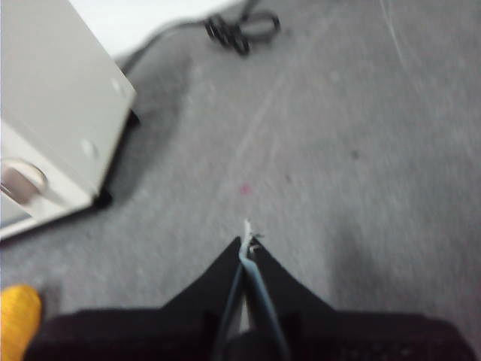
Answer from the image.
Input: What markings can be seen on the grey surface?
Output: It has small dark specks, faint lighter streaks and a small pinkish-red spot.
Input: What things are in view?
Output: There is a white box-like object, a black cable, a yellow-orange object and dark gripper parts over a grey surface.
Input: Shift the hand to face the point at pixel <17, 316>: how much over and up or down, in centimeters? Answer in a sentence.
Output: 16.6 cm to the left and 10.9 cm down should do it.
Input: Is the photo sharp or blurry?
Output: Blurry overall
